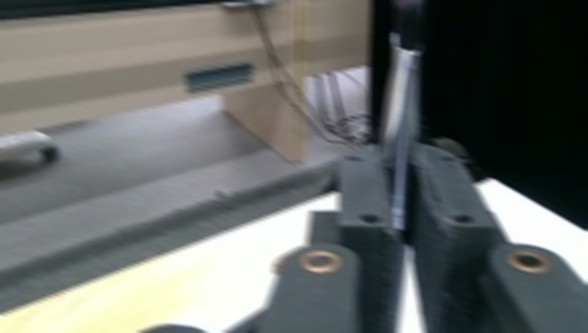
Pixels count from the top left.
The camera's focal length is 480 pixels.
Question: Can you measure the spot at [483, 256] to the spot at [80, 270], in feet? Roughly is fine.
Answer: about 5 ft

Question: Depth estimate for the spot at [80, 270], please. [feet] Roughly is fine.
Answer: about 4 ft

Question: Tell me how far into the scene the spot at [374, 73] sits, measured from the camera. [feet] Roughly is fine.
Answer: about 5 ft

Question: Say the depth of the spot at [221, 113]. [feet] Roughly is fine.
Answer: about 7 ft

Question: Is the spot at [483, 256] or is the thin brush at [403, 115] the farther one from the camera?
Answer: the thin brush at [403, 115]

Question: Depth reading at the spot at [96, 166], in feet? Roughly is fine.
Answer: about 6 ft

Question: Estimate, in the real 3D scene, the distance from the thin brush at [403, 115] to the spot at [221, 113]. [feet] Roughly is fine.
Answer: about 7 ft

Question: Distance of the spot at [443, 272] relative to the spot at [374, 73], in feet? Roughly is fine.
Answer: about 4 ft

